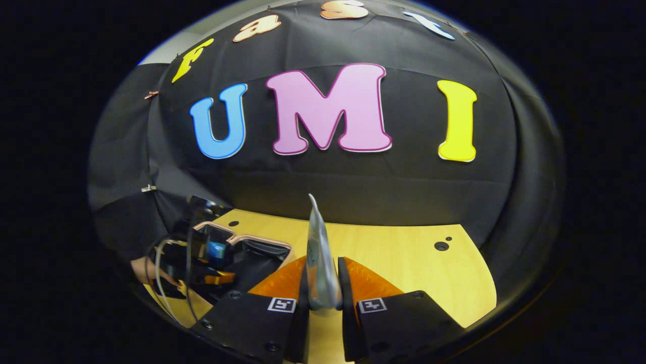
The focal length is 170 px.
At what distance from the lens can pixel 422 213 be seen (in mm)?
518

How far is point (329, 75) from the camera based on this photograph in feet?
1.206

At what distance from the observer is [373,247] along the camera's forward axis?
485 millimetres

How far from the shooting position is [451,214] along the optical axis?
0.485 metres

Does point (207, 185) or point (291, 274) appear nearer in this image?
point (291, 274)

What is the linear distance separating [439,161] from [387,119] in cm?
22.5

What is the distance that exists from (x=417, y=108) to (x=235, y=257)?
2.624 ft

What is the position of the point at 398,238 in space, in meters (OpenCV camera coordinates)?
(0.268, 0.214, 0.509)

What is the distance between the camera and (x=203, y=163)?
58.9cm

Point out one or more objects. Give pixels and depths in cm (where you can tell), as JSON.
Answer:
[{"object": "suitcase", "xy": [252, 253], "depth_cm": 48.4}, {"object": "thin silvery sachet", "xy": [319, 258]}, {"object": "table", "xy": [404, 258], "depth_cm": 41.4}, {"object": "blue bottle", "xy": [217, 251], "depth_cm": 37.5}]

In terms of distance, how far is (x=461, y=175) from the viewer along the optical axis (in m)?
0.410

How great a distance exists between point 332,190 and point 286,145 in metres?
0.228

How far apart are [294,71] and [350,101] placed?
21.2 centimetres

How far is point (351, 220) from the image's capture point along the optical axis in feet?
2.017

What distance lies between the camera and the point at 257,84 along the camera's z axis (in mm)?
403

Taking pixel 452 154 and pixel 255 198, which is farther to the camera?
pixel 255 198

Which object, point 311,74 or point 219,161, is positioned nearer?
point 311,74

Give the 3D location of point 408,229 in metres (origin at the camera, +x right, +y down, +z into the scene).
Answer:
(0.330, 0.190, 0.550)
